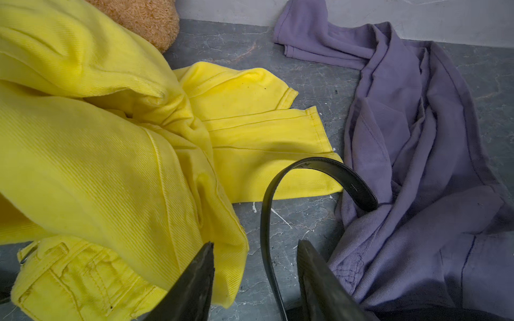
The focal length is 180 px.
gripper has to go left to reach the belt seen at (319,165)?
No.

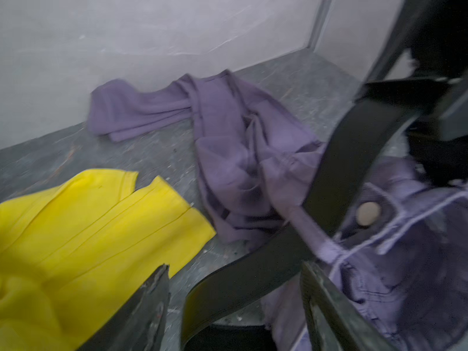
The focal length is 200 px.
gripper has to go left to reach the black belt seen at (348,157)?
No.

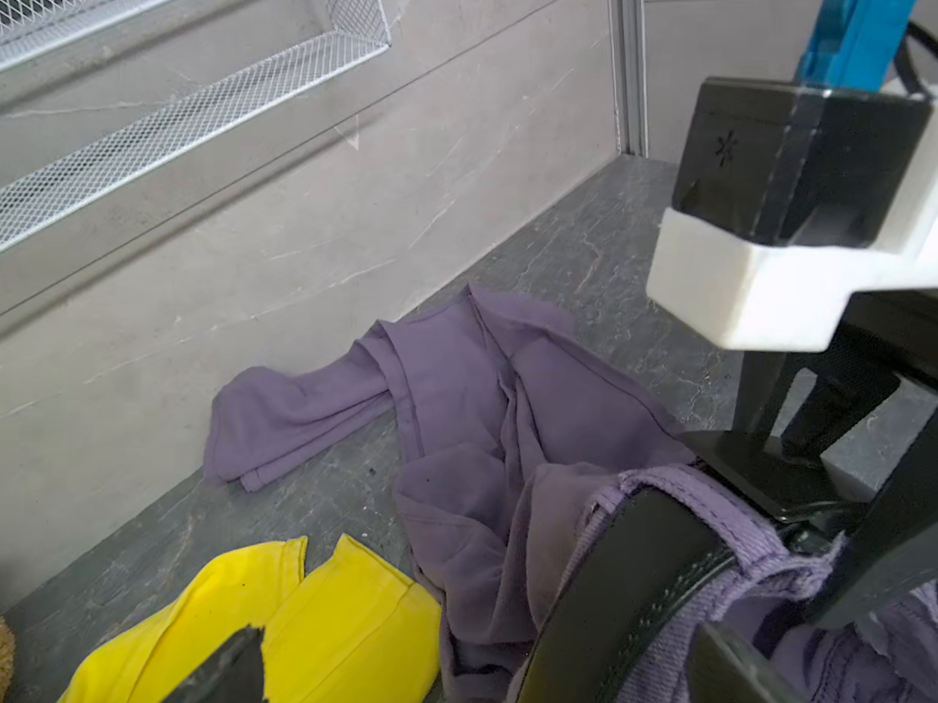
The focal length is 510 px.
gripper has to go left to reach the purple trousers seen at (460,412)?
Yes.

